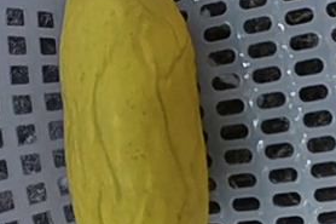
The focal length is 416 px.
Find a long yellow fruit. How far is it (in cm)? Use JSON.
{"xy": [133, 131], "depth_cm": 11.7}
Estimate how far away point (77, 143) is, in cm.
12.5
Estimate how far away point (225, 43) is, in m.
0.158
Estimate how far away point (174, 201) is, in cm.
11.8
